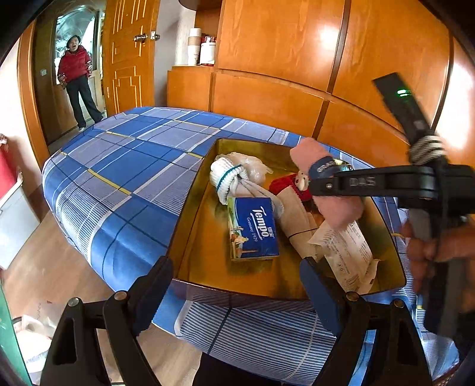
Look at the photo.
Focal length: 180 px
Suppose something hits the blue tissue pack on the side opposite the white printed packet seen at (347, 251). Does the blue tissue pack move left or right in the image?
right
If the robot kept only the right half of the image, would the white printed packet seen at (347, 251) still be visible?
yes
